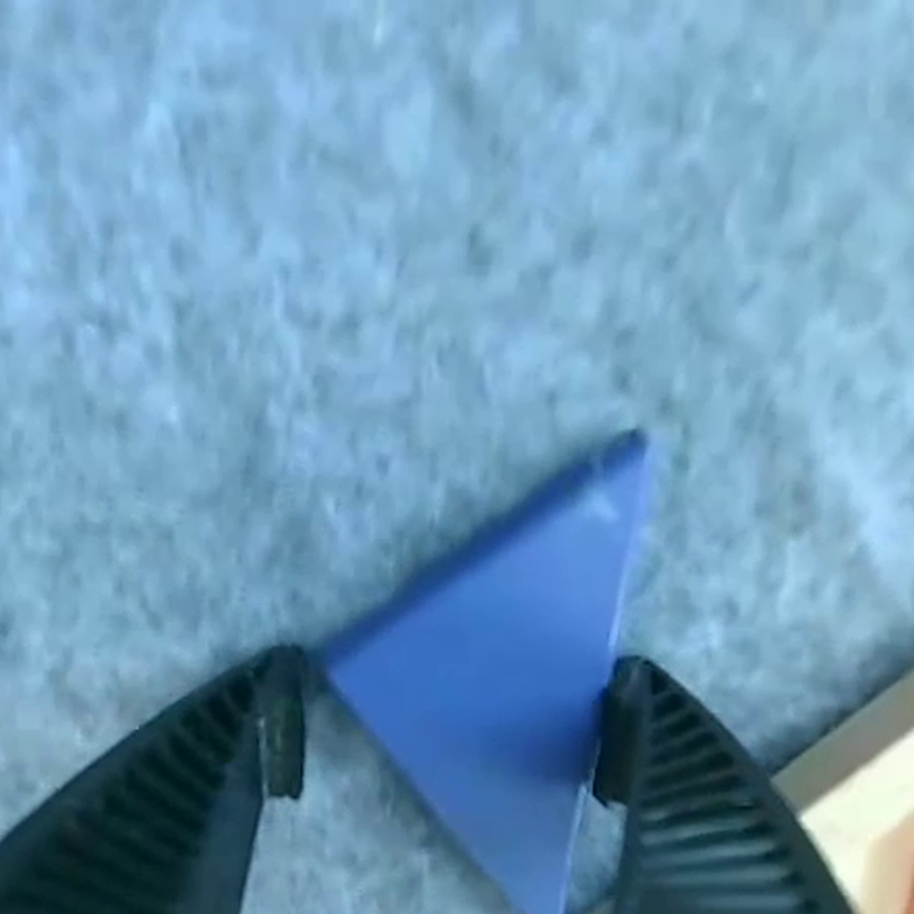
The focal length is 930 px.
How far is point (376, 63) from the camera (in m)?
0.100
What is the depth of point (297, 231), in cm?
10.4
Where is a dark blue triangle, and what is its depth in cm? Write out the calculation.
Pixel: (504, 662)
Edge pixels: (335, 637), (601, 692)
Span in the image = √((601 - 335)² + (692 - 637)²) = 272 px
Physical span ≈ 3.2 cm
Depth = focal length × physical span / span in the image = 930 × 3.2 / 272 = 10.9 cm
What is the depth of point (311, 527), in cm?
11.2
